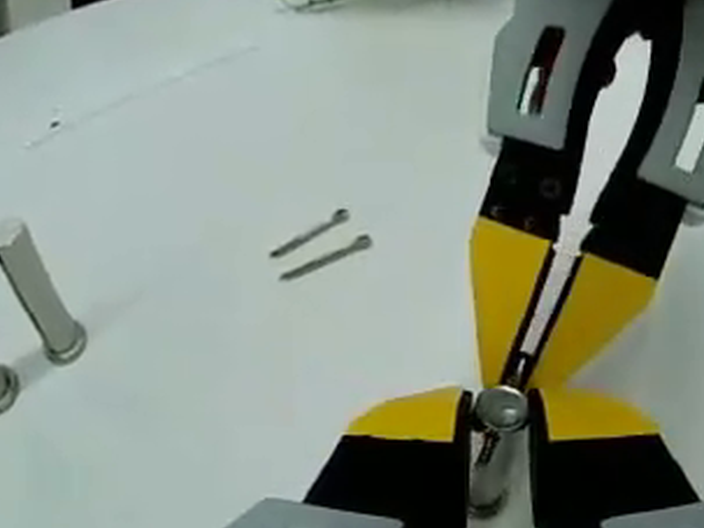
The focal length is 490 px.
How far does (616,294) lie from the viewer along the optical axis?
0.108 m

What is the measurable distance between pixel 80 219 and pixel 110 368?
124 millimetres

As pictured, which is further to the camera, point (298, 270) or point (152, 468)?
point (298, 270)

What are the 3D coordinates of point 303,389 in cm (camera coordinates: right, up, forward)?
(-2.1, -5.0, 19.5)

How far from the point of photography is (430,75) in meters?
0.450

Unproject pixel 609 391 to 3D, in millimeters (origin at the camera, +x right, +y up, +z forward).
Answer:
(102, -57, 180)

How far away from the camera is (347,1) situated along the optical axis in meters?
0.717

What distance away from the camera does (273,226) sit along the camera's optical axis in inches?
10.81

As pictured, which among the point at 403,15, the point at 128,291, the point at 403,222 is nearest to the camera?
the point at 128,291

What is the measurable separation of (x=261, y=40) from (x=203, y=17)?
188 mm

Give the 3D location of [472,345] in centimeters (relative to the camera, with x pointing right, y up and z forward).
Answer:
(5.1, -3.6, 20.7)

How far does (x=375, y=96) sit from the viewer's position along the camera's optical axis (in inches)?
16.12

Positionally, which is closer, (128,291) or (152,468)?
(152,468)

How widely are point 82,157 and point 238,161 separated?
13.9 centimetres

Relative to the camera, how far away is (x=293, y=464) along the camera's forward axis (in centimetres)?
17.0

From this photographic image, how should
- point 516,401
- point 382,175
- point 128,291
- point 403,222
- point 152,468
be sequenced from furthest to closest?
point 382,175, point 403,222, point 128,291, point 152,468, point 516,401

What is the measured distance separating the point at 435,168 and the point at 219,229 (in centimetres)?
14.4

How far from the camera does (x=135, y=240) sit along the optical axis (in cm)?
26.6

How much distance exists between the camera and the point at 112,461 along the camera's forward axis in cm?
16.7

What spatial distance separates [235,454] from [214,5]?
74.9 cm

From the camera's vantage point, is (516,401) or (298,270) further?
(298,270)

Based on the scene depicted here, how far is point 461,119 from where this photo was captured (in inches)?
14.67

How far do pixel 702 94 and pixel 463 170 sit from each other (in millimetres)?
216
